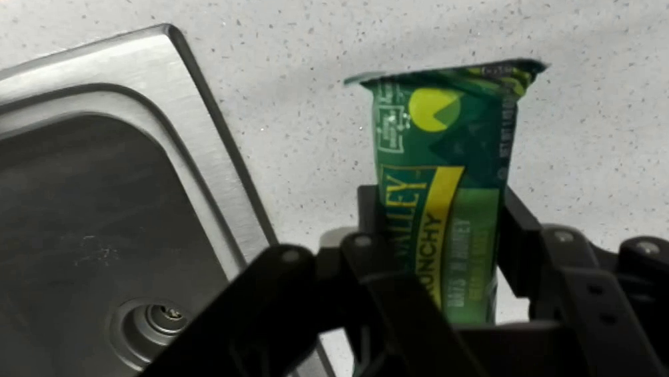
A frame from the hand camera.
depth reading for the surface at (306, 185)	13.5 in.
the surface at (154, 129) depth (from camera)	13.0 in.
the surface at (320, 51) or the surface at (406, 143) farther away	The surface at (320, 51).
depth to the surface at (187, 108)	12.5 in.
